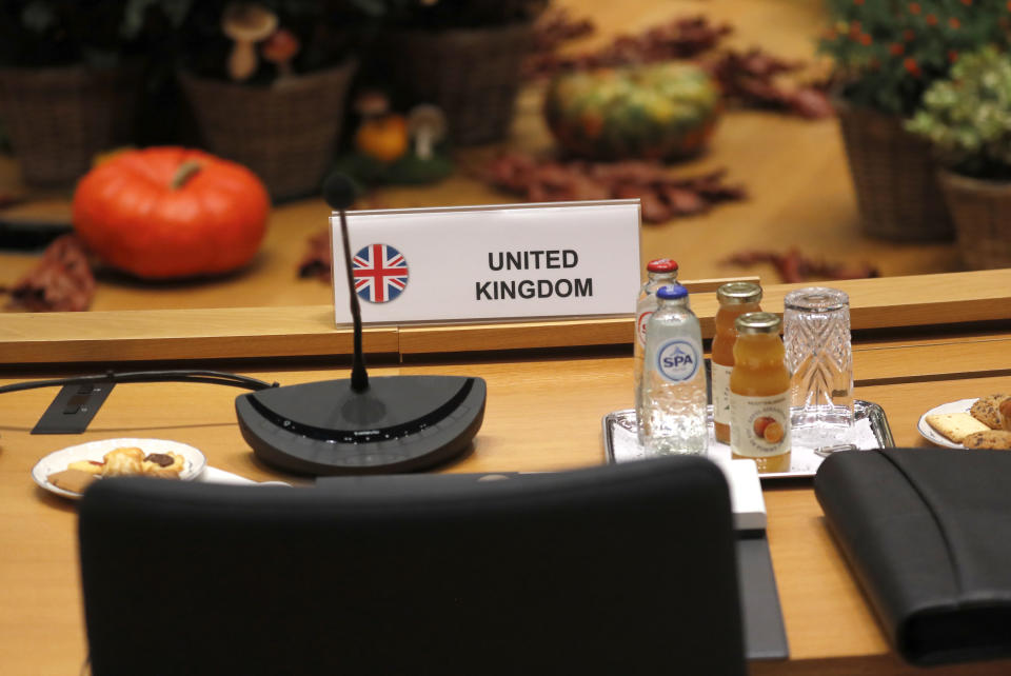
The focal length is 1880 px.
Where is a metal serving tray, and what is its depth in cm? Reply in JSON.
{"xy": [799, 456], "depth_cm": 153.1}
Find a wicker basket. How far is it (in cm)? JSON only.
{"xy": [274, 125], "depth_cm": 331.2}
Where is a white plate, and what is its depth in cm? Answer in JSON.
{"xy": [105, 448], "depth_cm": 158.3}
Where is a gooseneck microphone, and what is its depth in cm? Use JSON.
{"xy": [361, 405], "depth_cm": 156.8}
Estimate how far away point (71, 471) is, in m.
1.522
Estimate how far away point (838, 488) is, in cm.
140.7
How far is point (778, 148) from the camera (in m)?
3.907
